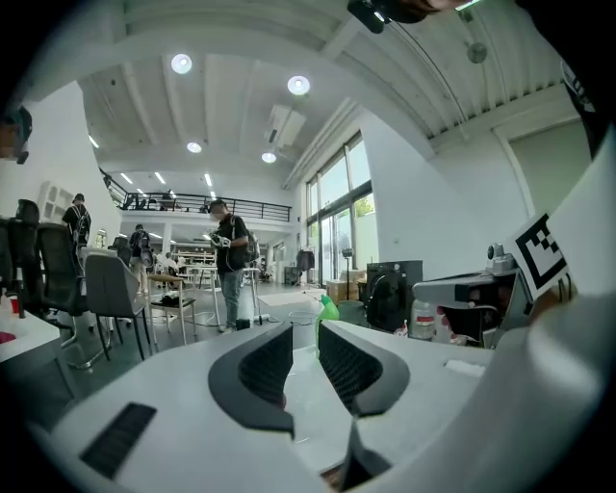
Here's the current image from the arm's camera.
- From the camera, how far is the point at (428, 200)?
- 1.71 m
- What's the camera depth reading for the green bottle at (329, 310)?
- 0.44 m
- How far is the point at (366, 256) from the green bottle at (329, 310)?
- 3.08 m
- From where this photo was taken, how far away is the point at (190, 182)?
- 5.00 m
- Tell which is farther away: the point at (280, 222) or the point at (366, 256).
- the point at (280, 222)
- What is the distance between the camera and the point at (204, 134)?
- 3.94 m
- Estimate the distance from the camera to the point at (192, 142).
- 3.68 m
